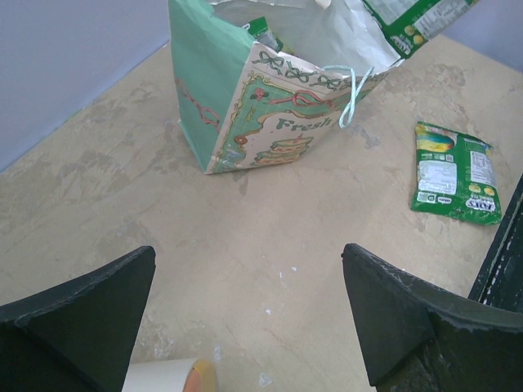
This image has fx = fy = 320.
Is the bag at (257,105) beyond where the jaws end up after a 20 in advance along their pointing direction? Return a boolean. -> False
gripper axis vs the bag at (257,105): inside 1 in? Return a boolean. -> False
